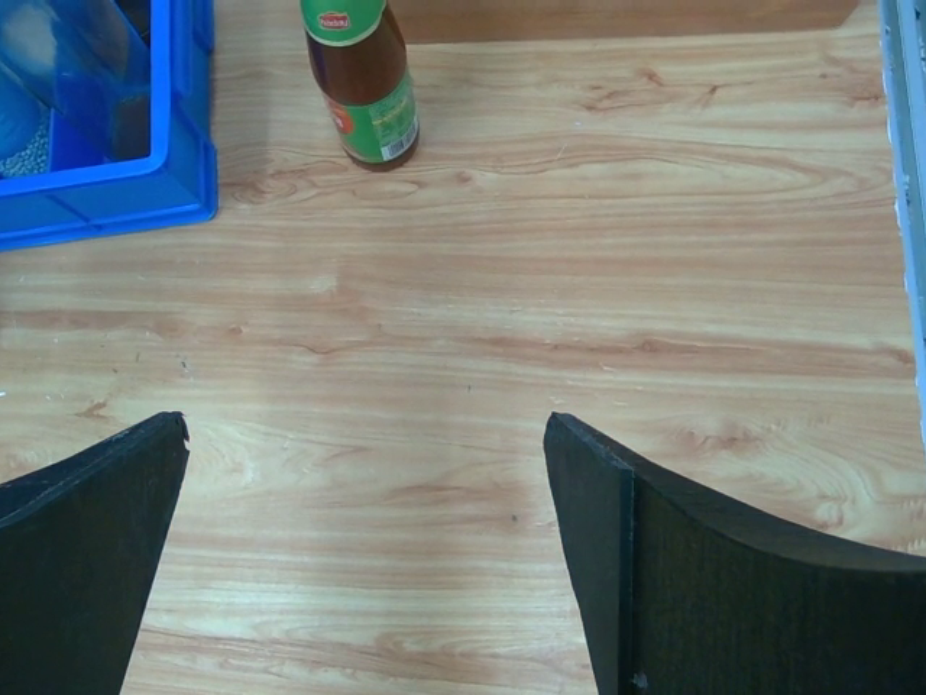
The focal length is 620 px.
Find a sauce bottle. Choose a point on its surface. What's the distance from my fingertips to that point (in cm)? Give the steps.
Where the fingertips would meet: pixel (362, 426), depth ≈ 14.9 cm
Sauce bottle: pixel (356, 44), depth ≈ 30.1 cm
Ahead = object depth − fingertip depth = 30.1 − 14.9 = 15.2 cm
Right of the fingertips ≈ -0.9 cm
Down from the fingertips ≈ -16.5 cm
Total distance = √(ahead² + right² + down²) = √(15.2² + (-0.9)² + (-16.5)²) = 22.5 cm
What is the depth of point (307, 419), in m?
0.398
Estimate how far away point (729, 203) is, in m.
0.385
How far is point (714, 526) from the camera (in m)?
0.078
